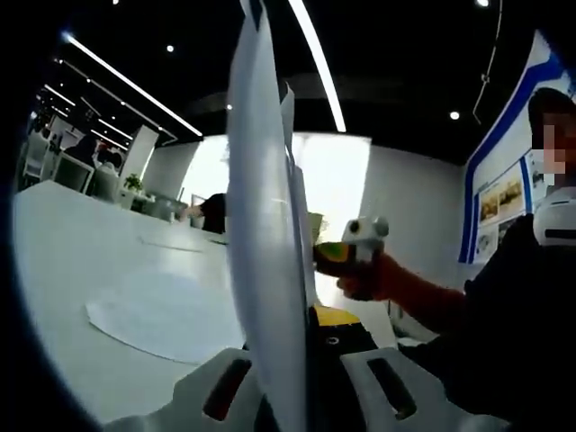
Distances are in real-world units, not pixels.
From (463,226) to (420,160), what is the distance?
1138mm

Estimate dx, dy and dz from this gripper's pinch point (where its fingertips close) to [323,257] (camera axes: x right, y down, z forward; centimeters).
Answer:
(2.9, 0.3, 12.5)

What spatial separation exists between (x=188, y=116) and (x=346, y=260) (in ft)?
16.15

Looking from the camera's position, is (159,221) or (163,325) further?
(159,221)

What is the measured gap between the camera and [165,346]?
10.6cm

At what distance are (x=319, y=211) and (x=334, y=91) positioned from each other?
1.63m

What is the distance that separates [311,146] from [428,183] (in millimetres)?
1957

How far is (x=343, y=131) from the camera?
293.9cm

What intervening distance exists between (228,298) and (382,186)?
8.425ft

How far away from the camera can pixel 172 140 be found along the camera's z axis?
4929 millimetres

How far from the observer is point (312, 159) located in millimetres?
2977

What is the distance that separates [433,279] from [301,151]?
280.3cm

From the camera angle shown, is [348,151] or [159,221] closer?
[159,221]

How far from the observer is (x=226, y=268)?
18.81 inches

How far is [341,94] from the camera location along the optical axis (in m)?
2.28

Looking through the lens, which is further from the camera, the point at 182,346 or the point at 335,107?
the point at 335,107

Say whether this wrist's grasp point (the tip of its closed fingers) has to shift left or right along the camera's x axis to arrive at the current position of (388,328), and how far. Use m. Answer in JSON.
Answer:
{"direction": "right", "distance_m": 0.173}

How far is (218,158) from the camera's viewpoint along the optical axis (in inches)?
153.30

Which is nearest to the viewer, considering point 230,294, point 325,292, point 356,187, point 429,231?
point 230,294

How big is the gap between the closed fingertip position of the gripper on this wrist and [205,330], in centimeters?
13.8

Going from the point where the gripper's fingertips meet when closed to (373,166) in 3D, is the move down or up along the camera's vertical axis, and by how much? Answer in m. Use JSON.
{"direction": "up", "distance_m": 0.809}

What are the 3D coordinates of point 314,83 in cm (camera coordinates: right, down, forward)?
(15.3, -184.7, 214.0)

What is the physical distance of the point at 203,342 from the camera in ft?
0.47

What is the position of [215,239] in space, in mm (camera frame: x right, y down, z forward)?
(-486, 123, 969)

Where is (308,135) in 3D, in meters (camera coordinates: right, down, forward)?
(0.086, -1.451, 3.143)

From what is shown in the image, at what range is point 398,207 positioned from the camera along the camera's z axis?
2.31m

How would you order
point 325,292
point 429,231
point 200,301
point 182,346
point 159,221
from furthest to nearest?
point 429,231 → point 159,221 → point 325,292 → point 200,301 → point 182,346
